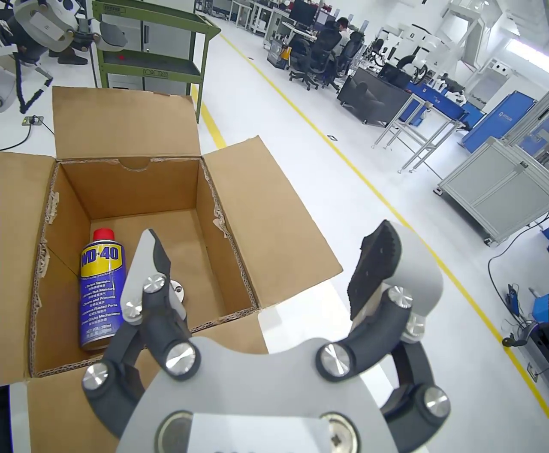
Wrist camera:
Input: Please identify which of the surface at (358, 200) and the surface at (67, 122) is nearest the camera.
Output: The surface at (67, 122).
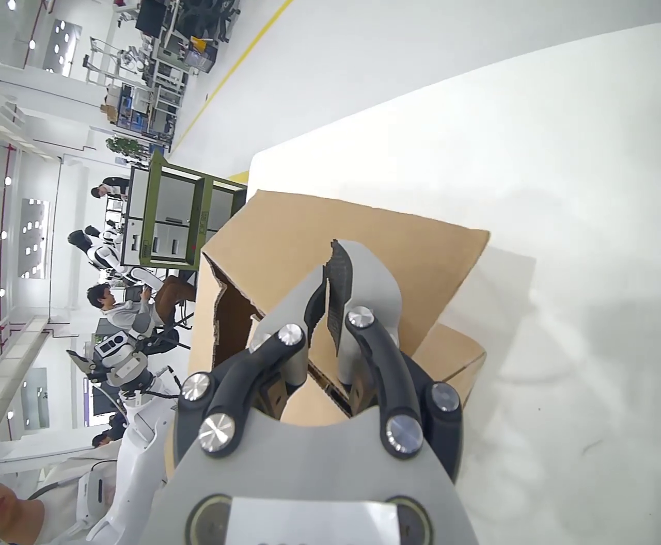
Input: Please identify which of the surface at (547, 467) and the surface at (195, 252) is nearest the camera.
Output: The surface at (547, 467).
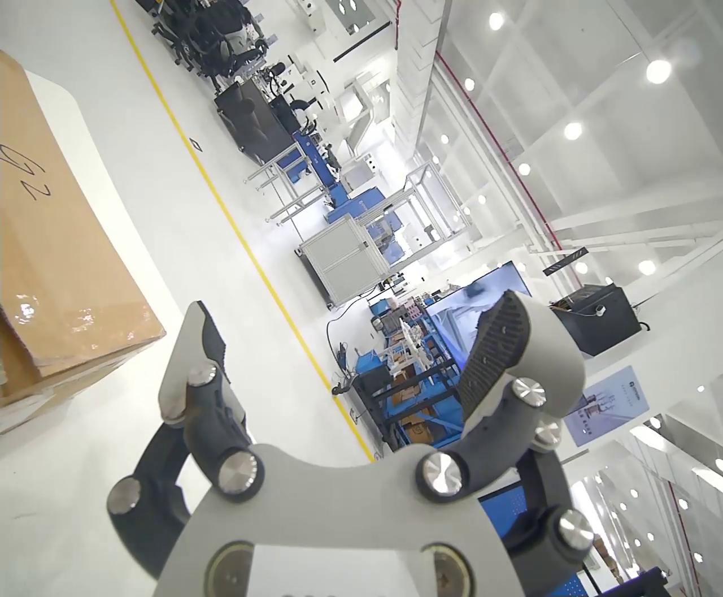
Input: Please identify which of the surface at (164, 342) and the surface at (166, 23) is nearest the camera.
Output: The surface at (164, 342).
